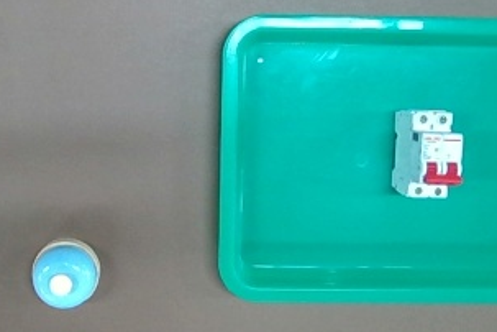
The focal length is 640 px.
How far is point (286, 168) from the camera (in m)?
0.61
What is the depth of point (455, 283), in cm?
59.8
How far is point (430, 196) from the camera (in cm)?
56.0
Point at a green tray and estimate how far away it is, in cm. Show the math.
Pixel: (317, 227)
Opposite edges: (401, 301), (404, 18)
Size in pixels = √((404 − 401)² + (301 − 18)²) = 283 px
Physical size ≈ 26.1 cm
Depth = focal length × physical size ÷ size in pixels = 640 × 26.1 ÷ 283 = 59.0 cm
